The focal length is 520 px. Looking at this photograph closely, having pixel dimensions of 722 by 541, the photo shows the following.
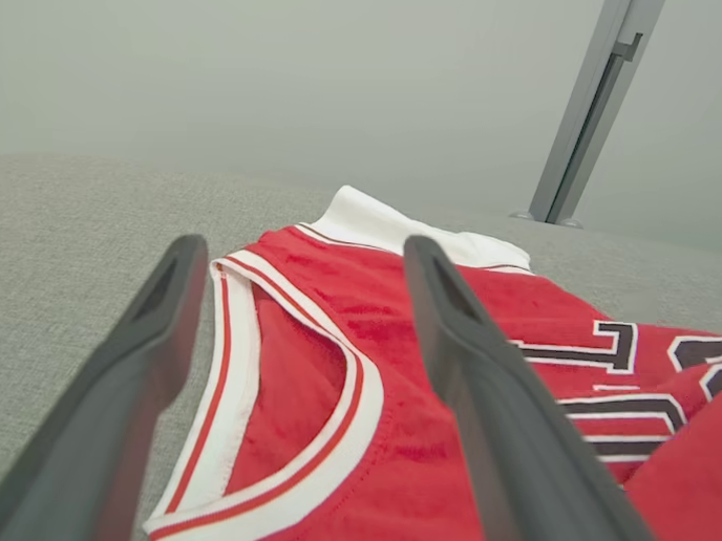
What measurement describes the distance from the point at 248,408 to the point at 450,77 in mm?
547

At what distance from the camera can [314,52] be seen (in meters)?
0.640

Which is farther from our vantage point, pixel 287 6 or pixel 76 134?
pixel 76 134

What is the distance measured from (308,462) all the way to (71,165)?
359 mm

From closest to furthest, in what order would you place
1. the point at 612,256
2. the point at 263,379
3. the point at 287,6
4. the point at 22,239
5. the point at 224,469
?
the point at 224,469, the point at 263,379, the point at 22,239, the point at 612,256, the point at 287,6

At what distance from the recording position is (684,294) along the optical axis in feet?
1.236

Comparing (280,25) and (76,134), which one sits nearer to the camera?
(280,25)

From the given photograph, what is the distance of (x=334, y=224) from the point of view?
0.363m

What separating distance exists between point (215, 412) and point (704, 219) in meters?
0.764

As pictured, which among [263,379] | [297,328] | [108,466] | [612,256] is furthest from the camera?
[612,256]

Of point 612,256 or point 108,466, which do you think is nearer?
point 108,466

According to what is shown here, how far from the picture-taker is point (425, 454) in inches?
8.63

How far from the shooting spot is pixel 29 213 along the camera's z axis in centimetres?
34.0

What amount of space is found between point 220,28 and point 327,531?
0.620 meters

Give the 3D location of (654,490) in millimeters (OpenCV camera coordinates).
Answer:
(110, 83, 210)

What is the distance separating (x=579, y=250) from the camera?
16.22 inches

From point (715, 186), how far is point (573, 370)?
0.604 meters

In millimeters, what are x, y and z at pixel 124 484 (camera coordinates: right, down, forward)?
(-29, 27, 64)

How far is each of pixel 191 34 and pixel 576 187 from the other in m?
0.564

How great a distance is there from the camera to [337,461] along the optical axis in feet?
0.685

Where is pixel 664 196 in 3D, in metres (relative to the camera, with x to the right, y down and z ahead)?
(0.416, -0.103, 0.730)

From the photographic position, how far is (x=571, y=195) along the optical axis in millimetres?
740

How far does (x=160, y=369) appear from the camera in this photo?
0.255ft
